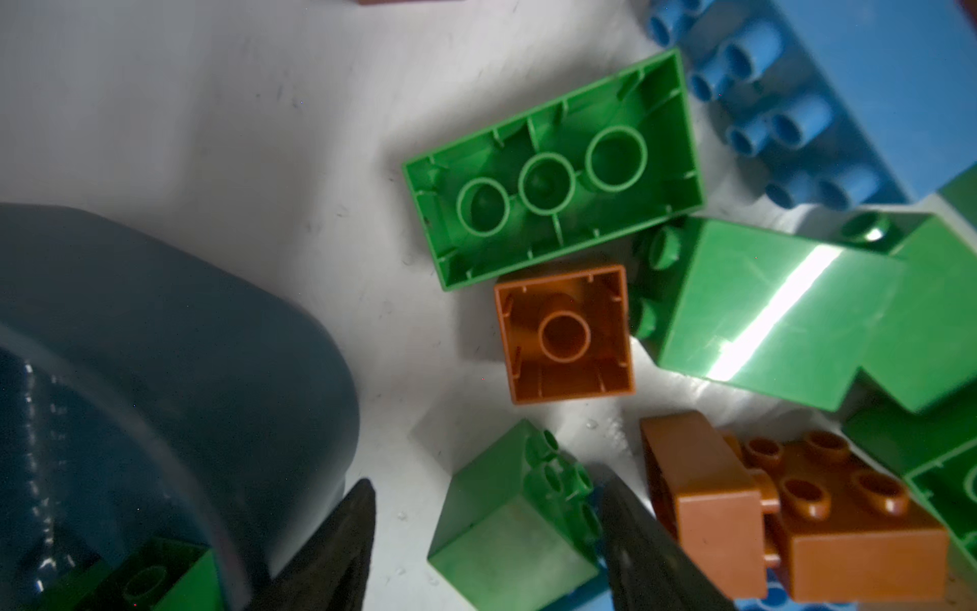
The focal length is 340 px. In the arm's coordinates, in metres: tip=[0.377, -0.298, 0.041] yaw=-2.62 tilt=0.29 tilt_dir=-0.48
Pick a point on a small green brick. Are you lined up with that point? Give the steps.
Small green brick: pixel (507, 524)
Where the gripper would land: (487, 475)
Offset right in the image ≈ 0.007 m
Offset up in the image ≈ -0.006 m
Image right, in the arm's axes = (cos(yaw), sin(yaw)) = (cos(-2.62), sin(-2.62)) = (-0.867, -0.498)
Image up, in the arm's axes = (-sin(yaw), cos(yaw)) = (0.498, -0.867)
Move = offset right · image right + offset up · image up = 0.007 · (-0.867, -0.498) + (-0.006) · (0.498, -0.867) = (-0.009, 0.002) m
New position = tip + move = (0.377, -0.298) + (-0.009, 0.002) = (0.368, -0.296) m
Length of the move = √((-0.009)² + 0.002²) = 0.009 m
Lined up (within 0.02 m)? 0.009 < 0.02, so yes
